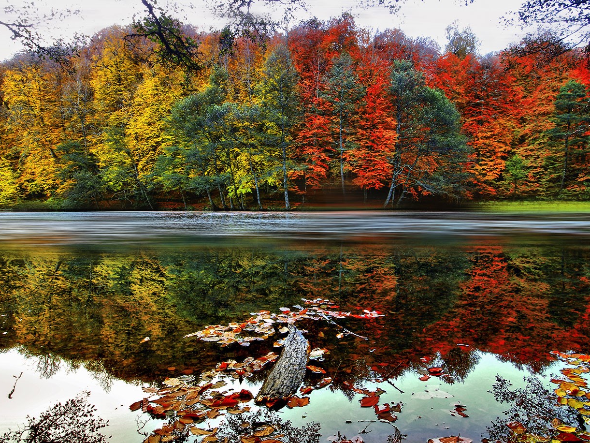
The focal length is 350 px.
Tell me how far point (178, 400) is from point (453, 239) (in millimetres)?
9756

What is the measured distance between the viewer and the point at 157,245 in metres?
8.90

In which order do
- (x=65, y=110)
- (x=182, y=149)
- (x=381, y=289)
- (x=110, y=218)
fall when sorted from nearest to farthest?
1. (x=381, y=289)
2. (x=110, y=218)
3. (x=182, y=149)
4. (x=65, y=110)

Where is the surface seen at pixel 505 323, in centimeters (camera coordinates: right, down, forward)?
(184, 89, 305)

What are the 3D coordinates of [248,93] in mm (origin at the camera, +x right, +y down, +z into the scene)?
(-4465, -12309, 33698)

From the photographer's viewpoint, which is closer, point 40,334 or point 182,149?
point 40,334

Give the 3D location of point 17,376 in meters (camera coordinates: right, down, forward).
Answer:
(-1.76, 0.98, 2.22)

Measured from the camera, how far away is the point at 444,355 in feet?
8.05

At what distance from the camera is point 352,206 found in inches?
1195

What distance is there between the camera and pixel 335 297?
12.8 feet

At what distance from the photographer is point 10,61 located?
5447cm

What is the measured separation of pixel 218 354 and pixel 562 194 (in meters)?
37.1

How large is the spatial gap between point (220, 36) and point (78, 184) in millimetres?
29719

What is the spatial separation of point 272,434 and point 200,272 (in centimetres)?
401

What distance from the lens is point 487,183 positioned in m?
33.4

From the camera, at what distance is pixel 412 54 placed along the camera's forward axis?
3916 cm

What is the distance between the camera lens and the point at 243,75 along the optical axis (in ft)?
113

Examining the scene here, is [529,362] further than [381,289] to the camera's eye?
No

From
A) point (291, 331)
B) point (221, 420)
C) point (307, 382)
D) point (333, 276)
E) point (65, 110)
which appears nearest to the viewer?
point (221, 420)

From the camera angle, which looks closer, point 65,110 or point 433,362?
point 433,362

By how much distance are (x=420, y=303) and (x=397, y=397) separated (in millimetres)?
1858

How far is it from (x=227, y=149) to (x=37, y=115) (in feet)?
72.4

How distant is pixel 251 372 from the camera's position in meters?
2.25
